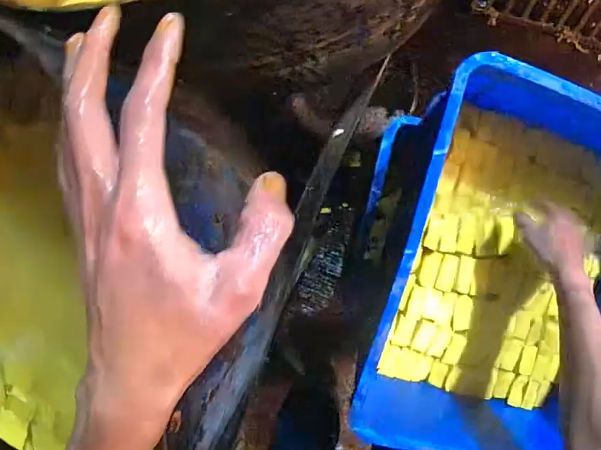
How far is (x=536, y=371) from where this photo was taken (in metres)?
0.601

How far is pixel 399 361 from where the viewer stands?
0.637 m

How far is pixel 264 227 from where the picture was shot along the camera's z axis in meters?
0.184

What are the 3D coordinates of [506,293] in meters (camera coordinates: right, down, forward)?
(0.303, 0.102, 0.605)

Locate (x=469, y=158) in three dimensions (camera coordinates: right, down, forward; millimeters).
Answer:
(243, -100, 612)

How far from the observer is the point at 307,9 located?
0.303 metres

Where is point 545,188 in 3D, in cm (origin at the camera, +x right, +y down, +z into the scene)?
(36.5, -6.1, 60.0)

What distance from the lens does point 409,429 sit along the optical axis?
1.704 feet

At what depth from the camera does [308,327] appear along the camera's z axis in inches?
47.70

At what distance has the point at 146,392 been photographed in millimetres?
170

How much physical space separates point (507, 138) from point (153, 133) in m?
0.564

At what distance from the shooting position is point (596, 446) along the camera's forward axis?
0.300 meters

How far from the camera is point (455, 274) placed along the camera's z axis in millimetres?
615
